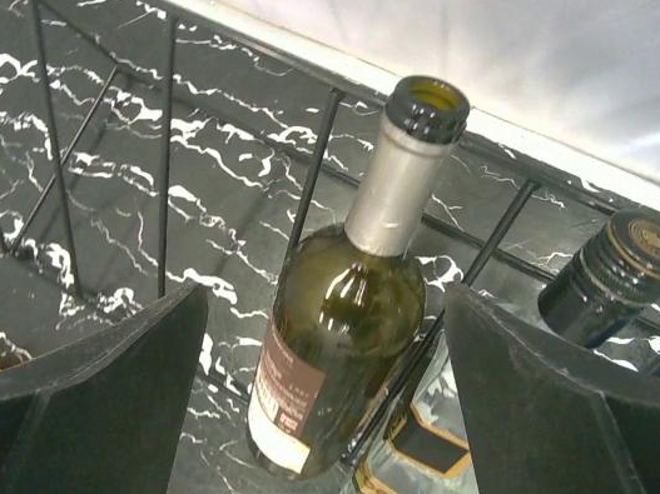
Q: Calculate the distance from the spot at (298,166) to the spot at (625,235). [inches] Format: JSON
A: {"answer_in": 11.3}
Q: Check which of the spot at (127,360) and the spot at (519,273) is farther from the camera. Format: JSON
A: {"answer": "spot at (519,273)"}
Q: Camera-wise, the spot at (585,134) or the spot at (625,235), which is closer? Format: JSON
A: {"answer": "spot at (625,235)"}
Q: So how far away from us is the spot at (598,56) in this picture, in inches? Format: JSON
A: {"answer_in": 10.1}
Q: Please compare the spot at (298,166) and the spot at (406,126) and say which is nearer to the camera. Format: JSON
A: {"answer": "spot at (406,126)"}
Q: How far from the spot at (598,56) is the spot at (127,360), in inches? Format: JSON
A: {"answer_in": 10.8}
